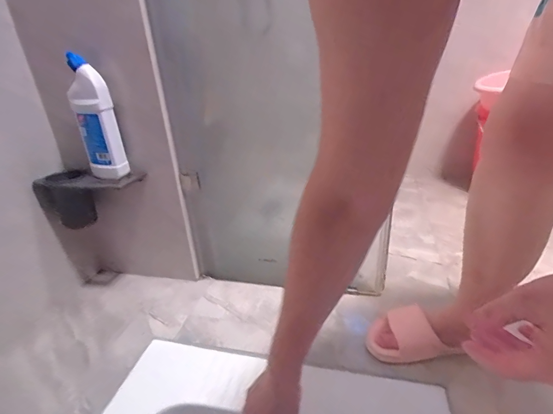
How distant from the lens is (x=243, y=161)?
1.120 m

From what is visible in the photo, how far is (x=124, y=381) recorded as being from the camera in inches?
25.43

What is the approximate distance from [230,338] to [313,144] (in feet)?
3.119

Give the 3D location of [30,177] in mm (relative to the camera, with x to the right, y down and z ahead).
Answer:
(-858, -103, 1167)

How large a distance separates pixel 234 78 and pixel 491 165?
33.74 inches

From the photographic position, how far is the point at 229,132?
3.450 ft

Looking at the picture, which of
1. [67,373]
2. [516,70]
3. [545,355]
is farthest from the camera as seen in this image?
[67,373]

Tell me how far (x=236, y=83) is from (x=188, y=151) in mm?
392

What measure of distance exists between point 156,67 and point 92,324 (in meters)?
0.591

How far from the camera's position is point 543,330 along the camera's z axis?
0.232 metres

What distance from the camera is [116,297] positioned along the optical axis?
34.13 inches

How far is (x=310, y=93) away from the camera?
1.465 m

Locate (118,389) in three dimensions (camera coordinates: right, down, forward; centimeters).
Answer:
(-29.8, 34.5, 63.3)

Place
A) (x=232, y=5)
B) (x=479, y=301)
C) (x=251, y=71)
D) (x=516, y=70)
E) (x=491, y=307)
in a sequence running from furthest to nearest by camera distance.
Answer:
1. (x=251, y=71)
2. (x=232, y=5)
3. (x=479, y=301)
4. (x=516, y=70)
5. (x=491, y=307)

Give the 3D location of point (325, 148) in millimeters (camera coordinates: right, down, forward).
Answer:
(45, -53, 305)

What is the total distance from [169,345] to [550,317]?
66.8cm

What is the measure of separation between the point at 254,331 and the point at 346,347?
19.6 centimetres

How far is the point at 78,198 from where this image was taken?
0.776 metres

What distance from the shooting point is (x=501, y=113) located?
400 millimetres

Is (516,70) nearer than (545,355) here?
No

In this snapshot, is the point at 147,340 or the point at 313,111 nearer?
the point at 147,340

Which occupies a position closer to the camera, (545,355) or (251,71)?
(545,355)

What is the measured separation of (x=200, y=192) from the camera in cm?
87.6
